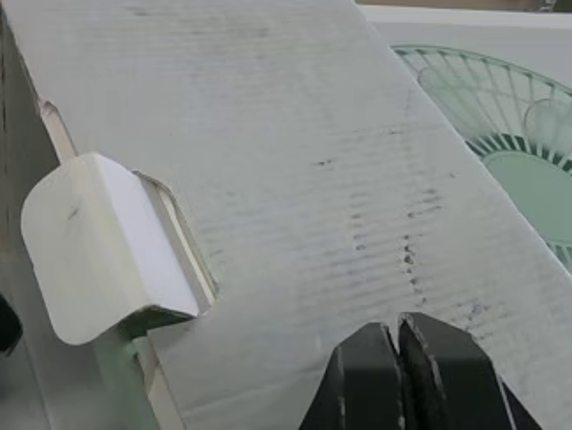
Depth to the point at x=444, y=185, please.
0.138 m
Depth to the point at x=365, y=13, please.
0.192 m
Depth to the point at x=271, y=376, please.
0.101 m
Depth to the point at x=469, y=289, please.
0.120 m
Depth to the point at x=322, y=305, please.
0.112 m
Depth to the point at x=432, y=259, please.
0.123 m
